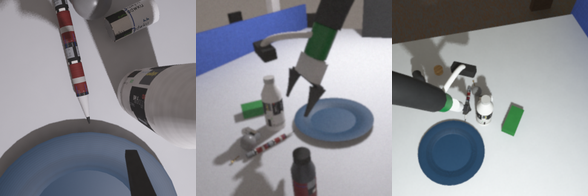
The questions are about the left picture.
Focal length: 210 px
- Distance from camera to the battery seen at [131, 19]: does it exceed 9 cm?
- Yes.
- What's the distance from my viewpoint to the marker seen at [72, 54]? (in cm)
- 20.8 cm.
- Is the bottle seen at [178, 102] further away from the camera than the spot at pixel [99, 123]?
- No.
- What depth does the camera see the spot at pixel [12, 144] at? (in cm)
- 22.4 cm.
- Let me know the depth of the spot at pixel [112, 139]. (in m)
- 0.223 m.
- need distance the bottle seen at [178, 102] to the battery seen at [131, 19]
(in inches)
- 4.6 in.
